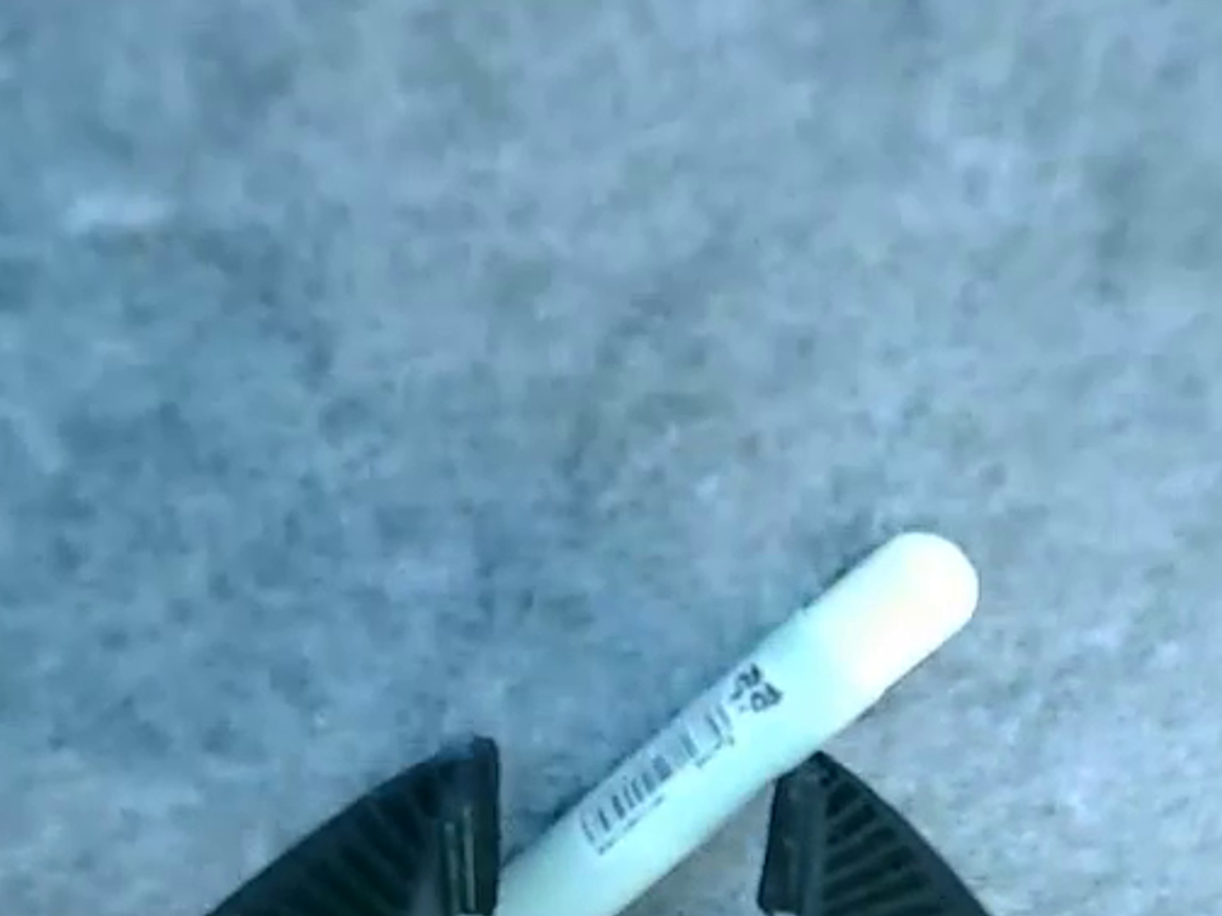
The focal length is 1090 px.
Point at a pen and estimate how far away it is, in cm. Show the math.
Pixel: (783, 700)
Edges: (644, 746), (714, 829)
Apparent size = √((714 - 644)² + (829 - 746)²) = 109 px
Actual size ≈ 1.4 cm
Distance from the camera = focal length · actual size / apparent size = 1090 · 1.4 / 109 = 14.0 cm
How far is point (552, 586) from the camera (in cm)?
12.1
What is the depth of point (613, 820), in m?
0.136
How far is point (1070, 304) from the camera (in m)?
0.109
